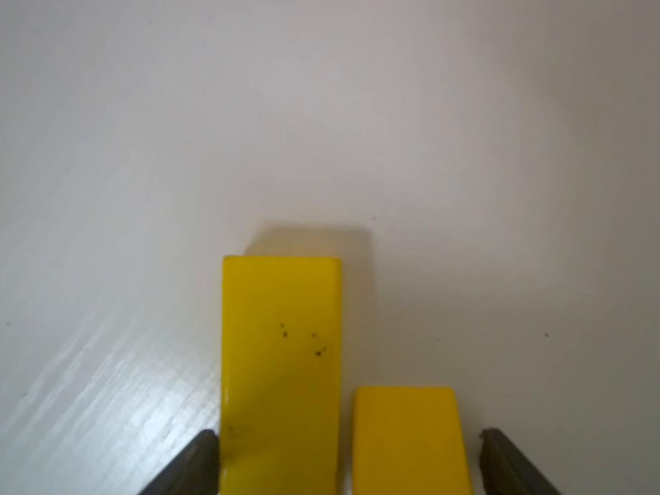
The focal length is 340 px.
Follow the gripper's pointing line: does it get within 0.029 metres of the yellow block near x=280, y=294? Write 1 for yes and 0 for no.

0

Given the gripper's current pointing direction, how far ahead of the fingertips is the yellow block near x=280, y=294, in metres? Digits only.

0.009

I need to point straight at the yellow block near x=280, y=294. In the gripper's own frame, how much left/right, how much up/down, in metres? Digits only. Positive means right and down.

(-0.017, -0.043)

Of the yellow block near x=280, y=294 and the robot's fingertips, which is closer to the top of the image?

the yellow block near x=280, y=294

